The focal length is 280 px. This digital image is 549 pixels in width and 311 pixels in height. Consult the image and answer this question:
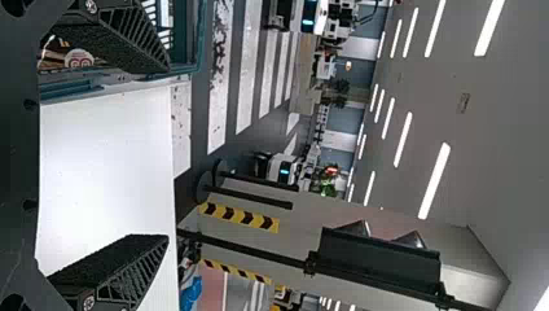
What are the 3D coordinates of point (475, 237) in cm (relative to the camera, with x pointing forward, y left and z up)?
(274.9, -198.8, -82.7)

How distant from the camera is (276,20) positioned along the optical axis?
11.966 feet

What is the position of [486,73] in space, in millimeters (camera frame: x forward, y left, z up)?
(3208, -2440, 935)

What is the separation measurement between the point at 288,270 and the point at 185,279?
3.181ft

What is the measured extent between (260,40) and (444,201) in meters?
3.153

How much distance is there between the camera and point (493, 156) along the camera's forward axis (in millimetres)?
2747

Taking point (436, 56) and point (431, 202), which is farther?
point (436, 56)

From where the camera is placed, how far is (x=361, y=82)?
14350 mm

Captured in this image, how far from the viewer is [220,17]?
2.385 m

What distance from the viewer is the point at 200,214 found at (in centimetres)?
279.3

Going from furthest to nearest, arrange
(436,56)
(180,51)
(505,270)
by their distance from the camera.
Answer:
(436,56)
(505,270)
(180,51)

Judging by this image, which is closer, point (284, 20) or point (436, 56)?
point (284, 20)

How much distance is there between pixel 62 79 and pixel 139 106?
1.086 ft

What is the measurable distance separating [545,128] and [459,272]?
4.323 ft

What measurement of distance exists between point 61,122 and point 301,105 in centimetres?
652.9

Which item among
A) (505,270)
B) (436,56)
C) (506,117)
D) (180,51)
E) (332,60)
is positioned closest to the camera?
(180,51)

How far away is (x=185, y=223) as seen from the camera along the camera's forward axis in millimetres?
2533

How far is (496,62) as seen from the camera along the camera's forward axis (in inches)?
119.11

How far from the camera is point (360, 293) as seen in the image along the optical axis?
2.584 meters

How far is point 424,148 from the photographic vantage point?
476.8 cm

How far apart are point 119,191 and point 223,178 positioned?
105.80 inches

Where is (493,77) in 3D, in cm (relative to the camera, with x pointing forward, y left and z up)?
(302.9, -238.8, 84.1)

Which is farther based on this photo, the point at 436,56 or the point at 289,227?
the point at 436,56
